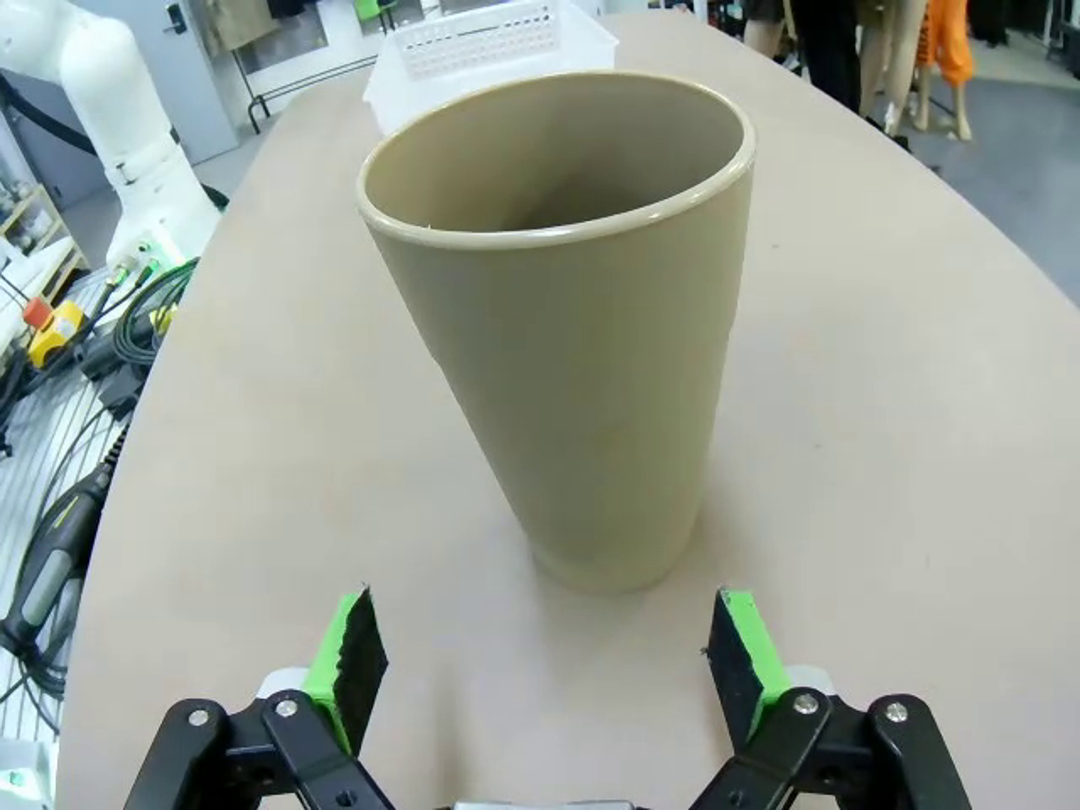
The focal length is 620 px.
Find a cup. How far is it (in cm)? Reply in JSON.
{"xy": [574, 338], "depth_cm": 11.4}
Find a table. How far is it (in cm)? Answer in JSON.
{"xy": [895, 424], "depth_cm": 24.2}
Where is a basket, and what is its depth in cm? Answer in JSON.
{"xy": [481, 37], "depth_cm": 62.4}
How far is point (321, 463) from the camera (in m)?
0.284
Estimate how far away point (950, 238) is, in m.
0.319
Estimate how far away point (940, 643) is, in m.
0.178
